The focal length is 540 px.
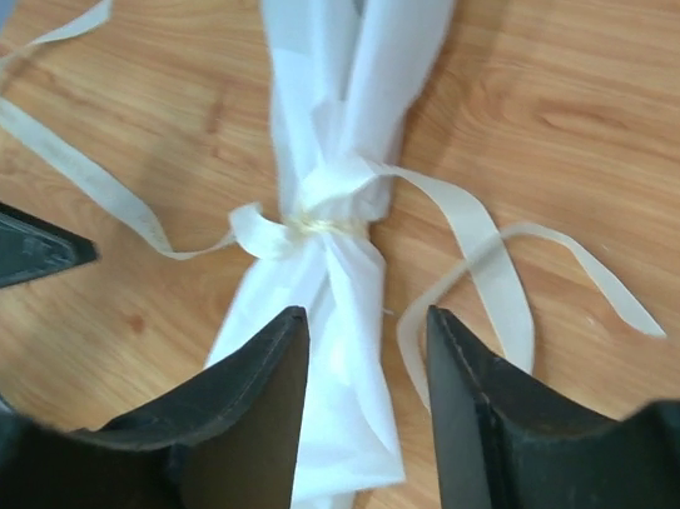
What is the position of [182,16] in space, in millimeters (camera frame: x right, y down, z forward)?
(-133, -201, 459)

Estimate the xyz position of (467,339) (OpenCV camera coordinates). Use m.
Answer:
(0.027, 0.018, 0.112)

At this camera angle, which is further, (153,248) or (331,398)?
(153,248)

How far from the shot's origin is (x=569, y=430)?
6.6 cm

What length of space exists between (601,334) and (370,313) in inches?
4.80

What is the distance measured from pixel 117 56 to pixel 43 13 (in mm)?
132

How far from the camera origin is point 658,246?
0.270 metres

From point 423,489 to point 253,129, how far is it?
27.0 cm

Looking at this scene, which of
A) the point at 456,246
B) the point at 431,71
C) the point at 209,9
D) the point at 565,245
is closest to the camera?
the point at 565,245

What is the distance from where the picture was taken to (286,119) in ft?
1.023

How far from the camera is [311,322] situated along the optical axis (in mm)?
290

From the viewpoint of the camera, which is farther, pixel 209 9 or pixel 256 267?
pixel 209 9

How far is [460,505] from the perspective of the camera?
0.289 ft

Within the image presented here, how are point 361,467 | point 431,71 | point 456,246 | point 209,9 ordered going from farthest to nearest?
point 209,9, point 431,71, point 456,246, point 361,467

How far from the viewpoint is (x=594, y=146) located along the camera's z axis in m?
0.295

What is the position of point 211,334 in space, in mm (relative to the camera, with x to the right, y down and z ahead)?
(-89, 56, 378)

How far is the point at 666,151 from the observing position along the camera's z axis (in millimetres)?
278

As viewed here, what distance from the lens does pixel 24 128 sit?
0.517 m

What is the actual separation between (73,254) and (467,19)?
10.80 inches

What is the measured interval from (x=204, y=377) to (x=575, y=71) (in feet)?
0.973

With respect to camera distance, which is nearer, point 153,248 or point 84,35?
point 153,248

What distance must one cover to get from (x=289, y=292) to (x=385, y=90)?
122 mm

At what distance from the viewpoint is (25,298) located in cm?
46.6
